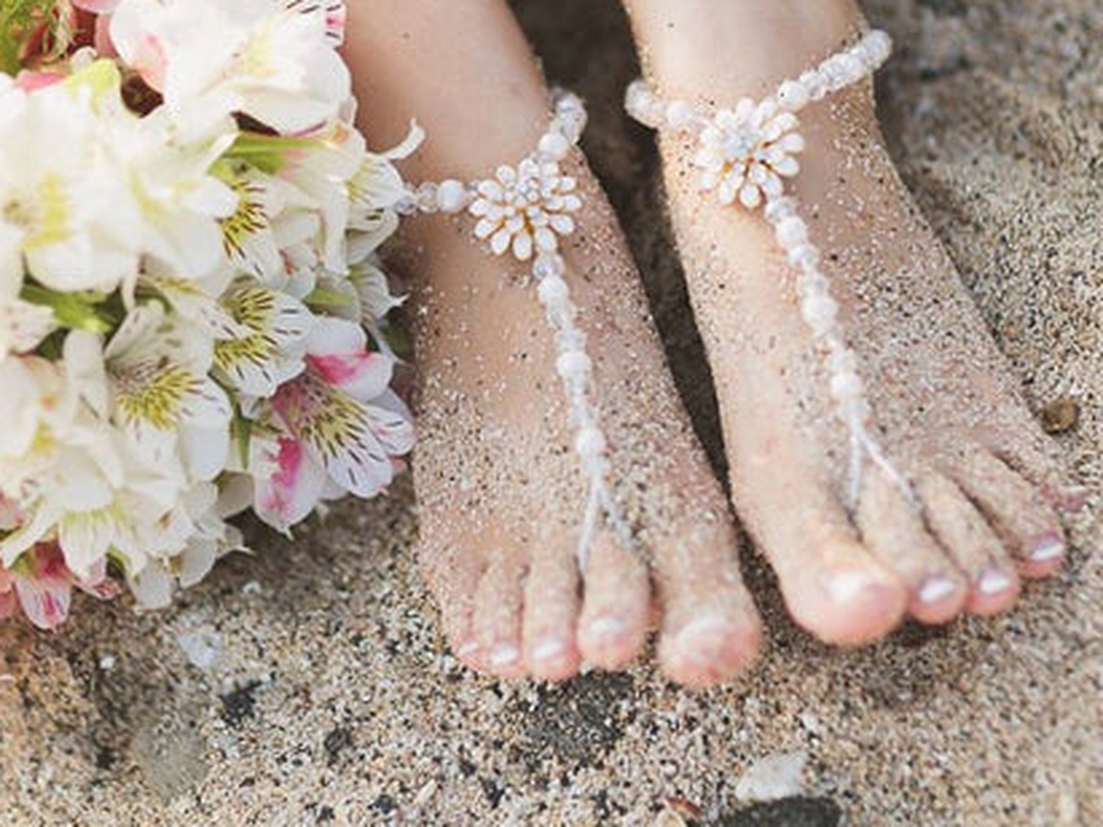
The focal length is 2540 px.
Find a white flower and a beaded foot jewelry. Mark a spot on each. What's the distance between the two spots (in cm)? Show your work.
White flower: pixel (232, 57), depth ~ 63.7 cm
Beaded foot jewelry: pixel (532, 237), depth ~ 72.4 cm
Offset across the image ~ 9.0 cm
Depth offset = 72.4 - 63.7 = 8.7 cm
Total distance = sqrt(offset across the image**2 + depth offset**2) = sqrt(9.0**2 + 8.7**2) = 12.5 cm
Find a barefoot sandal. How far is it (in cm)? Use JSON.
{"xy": [760, 181], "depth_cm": 71.0}
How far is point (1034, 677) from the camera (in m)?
0.65
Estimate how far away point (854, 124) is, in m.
0.73
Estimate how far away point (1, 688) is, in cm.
72.4
